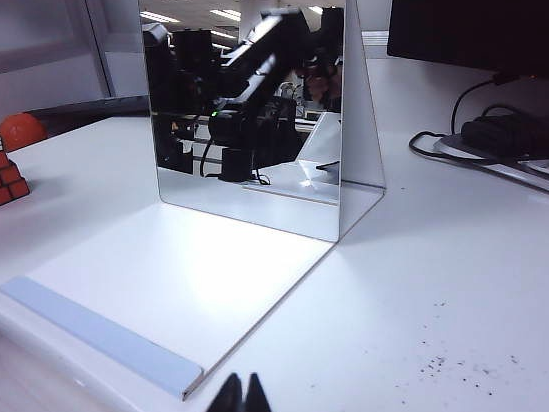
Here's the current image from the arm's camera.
- How far does the camera sit from point <49, 167>? Tell me briefly.
- Along the camera's viewing axis, point <49, 167> is 57.6 centimeters out.
- Figure out whether point <88, 407> or point <373, 223> is nearer the camera. Tell me briefly.
- Of the two, point <373, 223> and point <88, 407>, the one nearest the camera is point <88, 407>.
- How much extra depth does point <390, 53> have over point <374, 401>? Tell me briefly.
- With point <374, 401> set to zero depth, point <390, 53> sits at 35.2 centimeters.
- what is distance between point <210, 114> and point <49, 167>
Tell me briefly.
- As the crow flies, point <210, 114> to point <49, 167> is 30.9 centimeters.
- Does point <210, 114> lie beyond 90 centimeters of the camera? (Y/N)
- N
- Distance of point <258, 154> from the lens? Tell me briefly.
- The depth of point <258, 154> is 36.5 centimeters.
